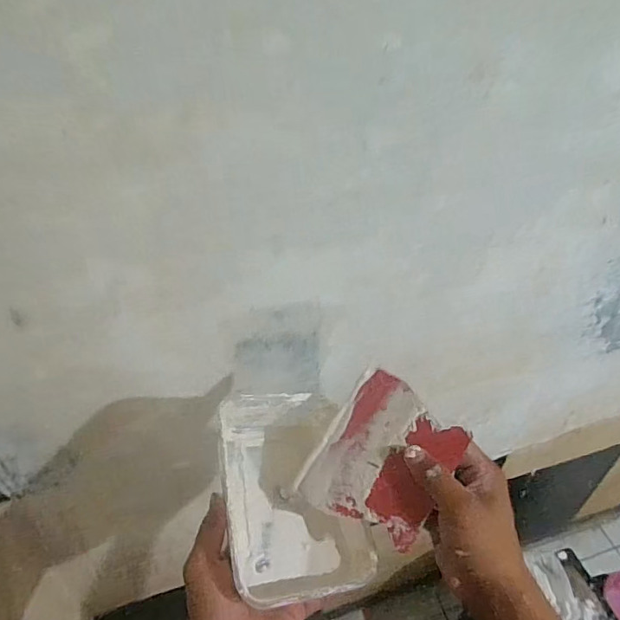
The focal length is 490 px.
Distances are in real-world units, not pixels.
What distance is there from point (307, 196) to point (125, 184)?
0.147 meters

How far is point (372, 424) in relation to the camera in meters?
0.402

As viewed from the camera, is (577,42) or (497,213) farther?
(497,213)

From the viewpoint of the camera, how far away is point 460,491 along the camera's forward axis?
34.7 cm

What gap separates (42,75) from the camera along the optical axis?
1.155 feet

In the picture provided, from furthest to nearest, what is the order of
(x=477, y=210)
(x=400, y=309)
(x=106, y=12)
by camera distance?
(x=400, y=309), (x=477, y=210), (x=106, y=12)

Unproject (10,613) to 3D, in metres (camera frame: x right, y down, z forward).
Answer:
(-0.337, 0.347, 0.584)

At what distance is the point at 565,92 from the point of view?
0.455m

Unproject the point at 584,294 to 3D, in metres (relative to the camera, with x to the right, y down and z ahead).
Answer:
(0.389, -0.021, 0.659)

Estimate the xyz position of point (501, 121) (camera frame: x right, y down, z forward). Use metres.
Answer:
(0.182, -0.176, 0.458)

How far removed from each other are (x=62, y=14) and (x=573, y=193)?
490 millimetres

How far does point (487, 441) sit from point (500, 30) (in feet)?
2.136

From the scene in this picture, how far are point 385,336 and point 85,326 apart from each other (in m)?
0.322

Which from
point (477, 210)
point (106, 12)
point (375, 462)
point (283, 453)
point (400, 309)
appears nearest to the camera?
point (106, 12)

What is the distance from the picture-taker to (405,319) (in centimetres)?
59.4

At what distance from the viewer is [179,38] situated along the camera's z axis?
1.171ft

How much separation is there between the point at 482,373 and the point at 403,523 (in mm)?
404

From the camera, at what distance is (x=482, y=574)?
32.5 cm

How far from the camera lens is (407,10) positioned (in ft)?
1.236

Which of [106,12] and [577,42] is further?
[577,42]

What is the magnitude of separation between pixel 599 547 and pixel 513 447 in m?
0.818

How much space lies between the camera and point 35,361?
49.5cm
